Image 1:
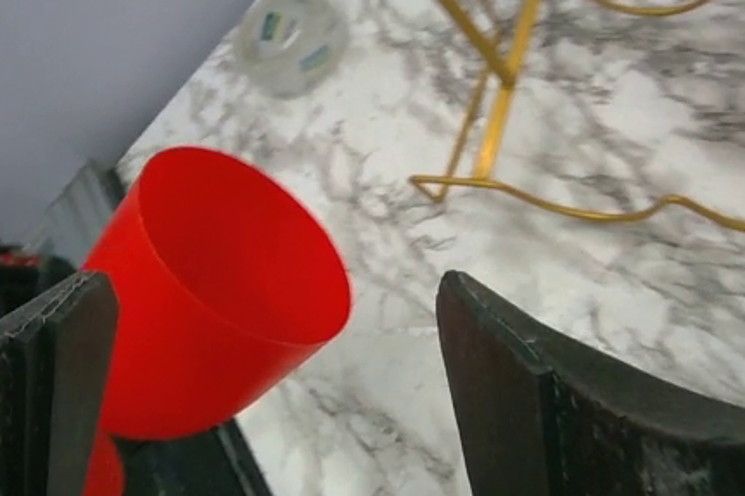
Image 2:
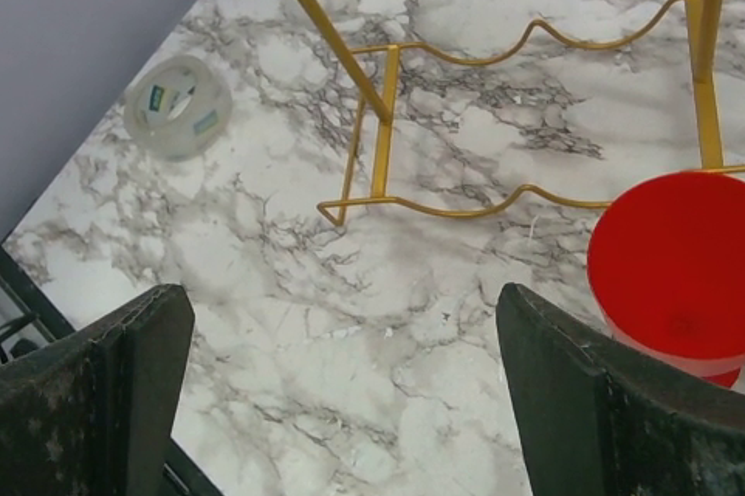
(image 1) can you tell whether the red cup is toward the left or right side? left
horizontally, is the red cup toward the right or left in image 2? right
